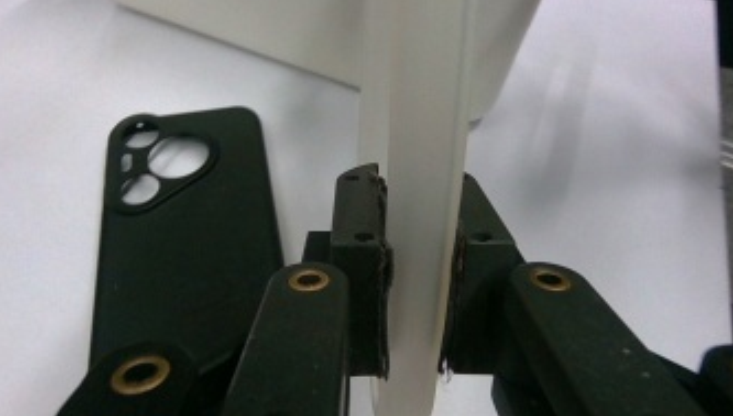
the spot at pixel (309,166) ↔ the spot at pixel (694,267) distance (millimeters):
193
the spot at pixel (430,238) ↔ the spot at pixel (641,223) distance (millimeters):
211
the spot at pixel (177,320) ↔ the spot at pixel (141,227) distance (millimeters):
48
